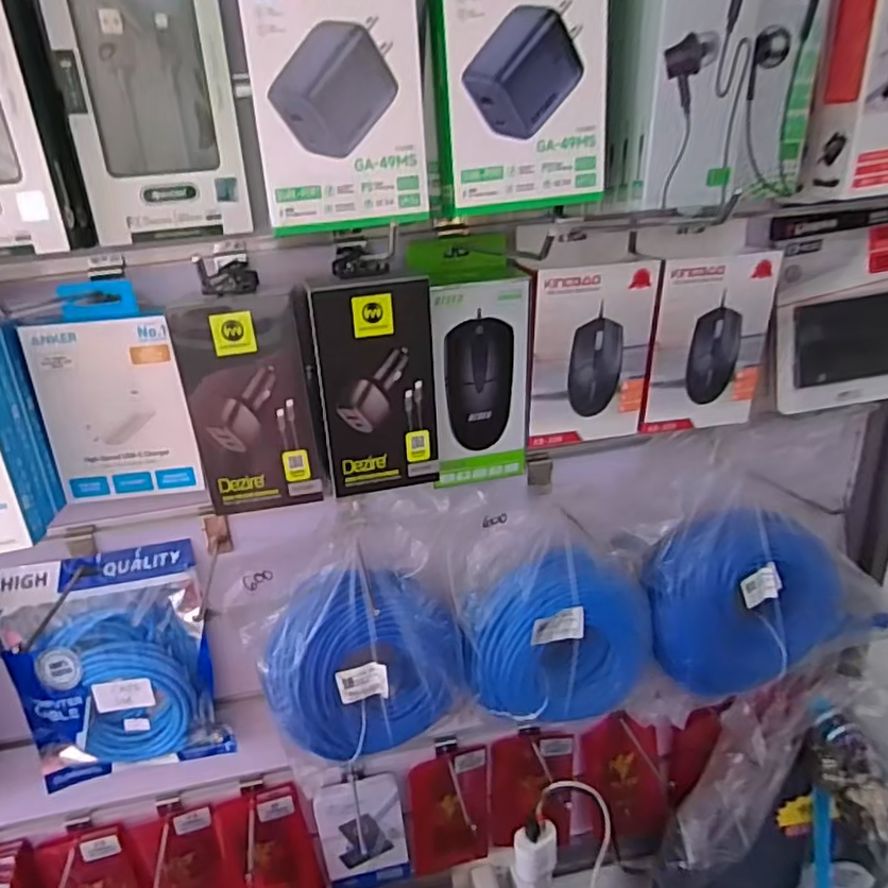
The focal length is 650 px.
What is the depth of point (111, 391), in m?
0.450
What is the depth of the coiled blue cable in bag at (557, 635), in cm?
59.7
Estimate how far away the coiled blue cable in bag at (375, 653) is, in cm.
57.5
